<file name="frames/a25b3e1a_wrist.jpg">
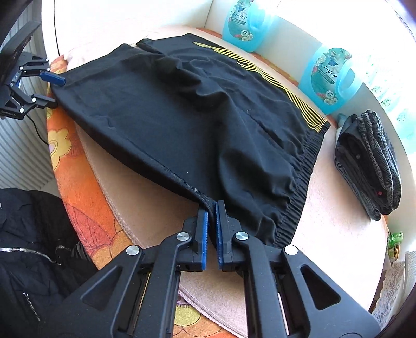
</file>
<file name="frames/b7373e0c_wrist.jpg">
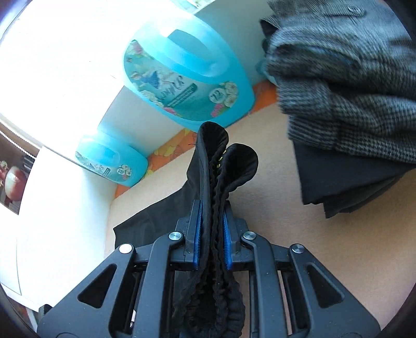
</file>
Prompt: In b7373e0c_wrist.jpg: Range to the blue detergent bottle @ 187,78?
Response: 19.9 centimetres

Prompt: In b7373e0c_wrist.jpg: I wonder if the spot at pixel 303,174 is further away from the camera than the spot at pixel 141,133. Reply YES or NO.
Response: NO

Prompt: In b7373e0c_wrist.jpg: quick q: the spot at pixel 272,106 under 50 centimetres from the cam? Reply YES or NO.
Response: YES

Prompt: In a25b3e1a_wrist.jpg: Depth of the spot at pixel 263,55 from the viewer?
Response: 46.7 centimetres

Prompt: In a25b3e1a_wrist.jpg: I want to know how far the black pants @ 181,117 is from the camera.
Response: 19.3 centimetres

